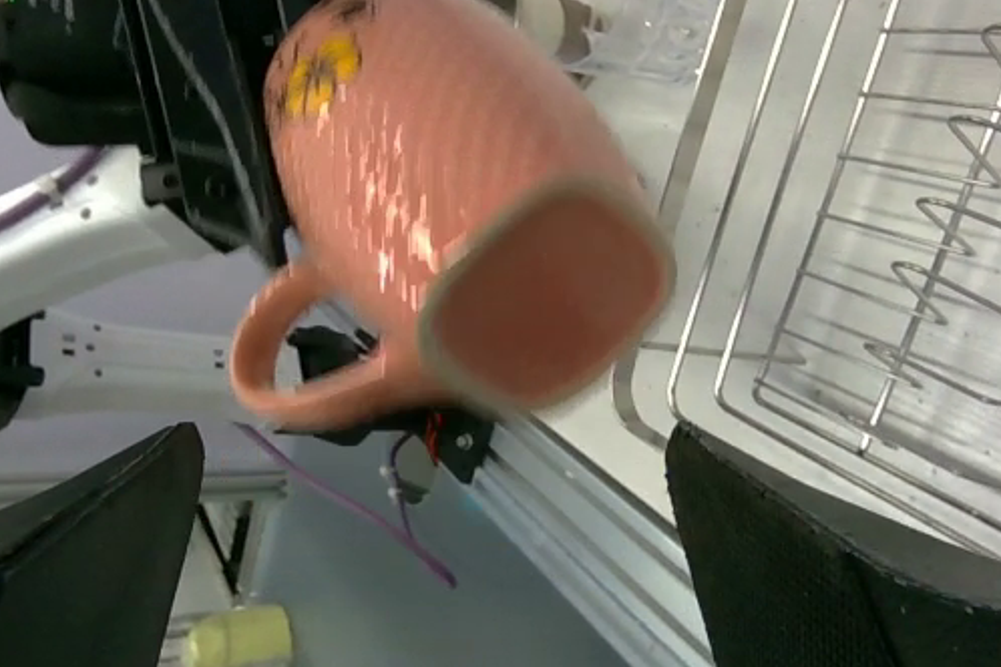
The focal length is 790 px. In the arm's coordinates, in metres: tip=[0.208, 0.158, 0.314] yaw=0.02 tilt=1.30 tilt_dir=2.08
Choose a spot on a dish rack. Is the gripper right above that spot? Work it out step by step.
Dish rack: at (863, 215)
Spot straight below the gripper: (455, 393)
Gap right in the image ~ -0.087 m (measured parallel to the ground, though from here the point appears right of the landing spot)
Gap up in the image ~ 0.092 m
Image right, in the arm's axes = (cos(yaw), sin(yaw)) = (cos(0.02), sin(0.02)) = (1.000, 0.020)
Image up, in the arm's axes = (-sin(yaw), cos(yaw)) = (-0.020, 1.000)
Move = gap right * image right + gap up * image up = -0.087 * (1.000, 0.020) + 0.092 * (-0.020, 1.000) = (-0.089, 0.090) m
Target = tip + move = (0.208, 0.158) + (-0.089, 0.090) = (0.119, 0.248) m
Length of the move = sqrt((-0.089)**2 + 0.090**2) = 0.127 m
Lined up (within 0.02 m)? 0.127 >= 0.02, so no
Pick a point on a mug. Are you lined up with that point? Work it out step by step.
Mug: at (465, 195)
Spot straight below the gripper: (455, 393)
Gap right in the image ~ 0.018 m
Gap up in the image ~ 0.034 m
Image right, in the arm's axes = (cos(yaw), sin(yaw)) = (cos(0.02), sin(0.02)) = (1.000, 0.020)
Image up, in the arm's axes = (-sin(yaw), cos(yaw)) = (-0.020, 1.000)
Move = gap right * image right + gap up * image up = 0.018 * (1.000, 0.020) + 0.034 * (-0.020, 1.000) = (0.017, 0.034) m
Target = tip + move = (0.208, 0.158) + (0.017, 0.034) = (0.225, 0.192) m
Length of the move = sqrt(0.017**2 + 0.034**2) = 0.038 m
Lined up (within 0.02 m)? 0.038 >= 0.02, so no
